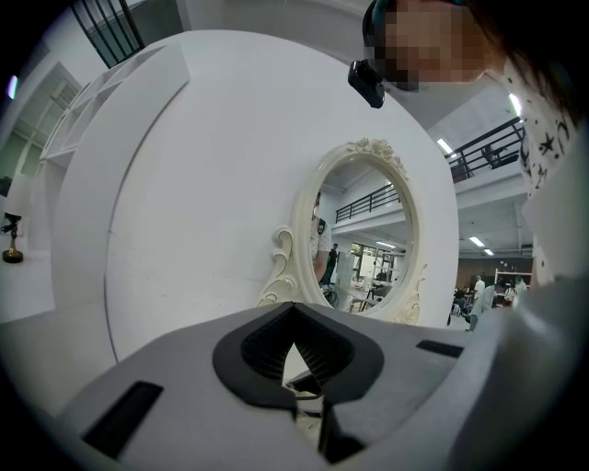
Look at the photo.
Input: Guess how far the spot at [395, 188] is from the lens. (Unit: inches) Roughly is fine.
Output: 19 inches.
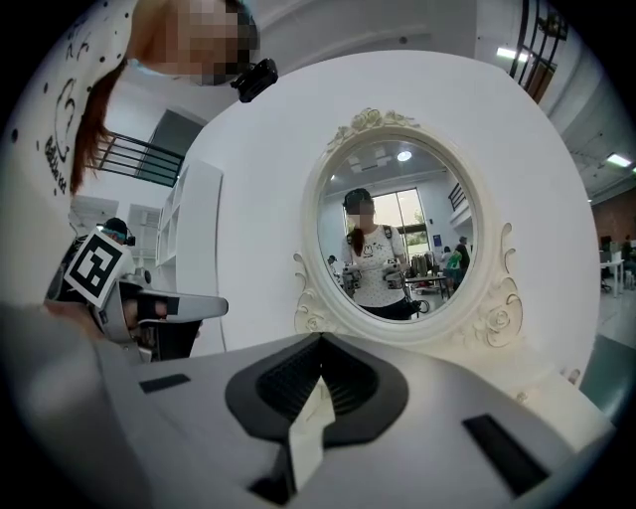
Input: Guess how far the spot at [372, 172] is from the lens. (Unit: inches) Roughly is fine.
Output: 17 inches.
